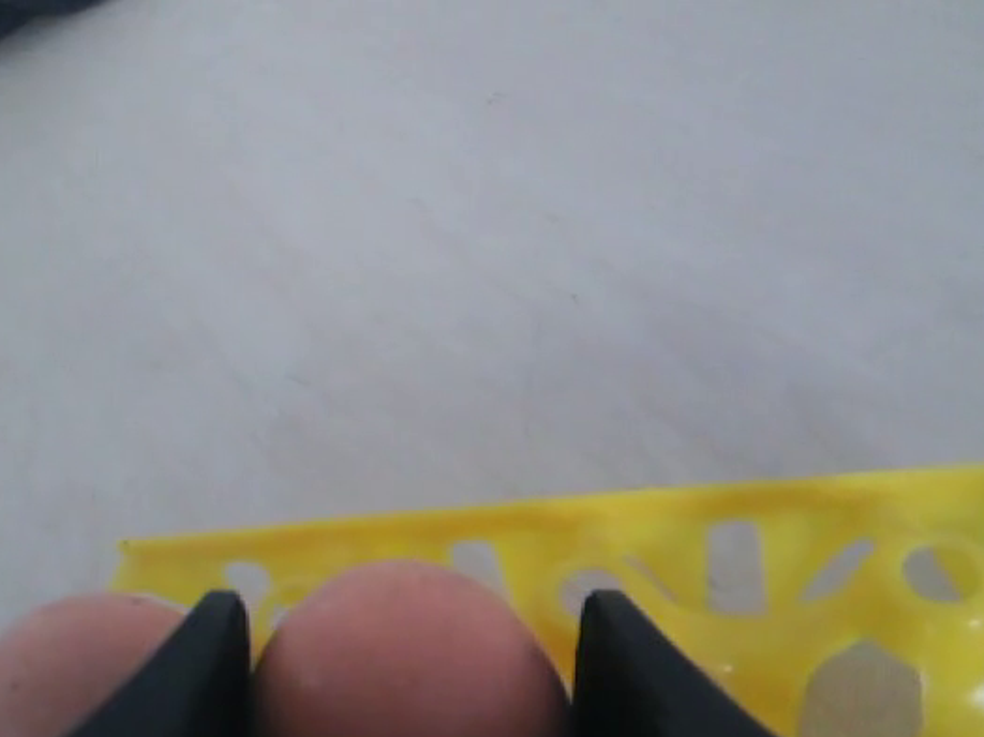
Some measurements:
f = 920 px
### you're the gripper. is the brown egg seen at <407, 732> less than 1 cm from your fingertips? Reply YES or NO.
NO

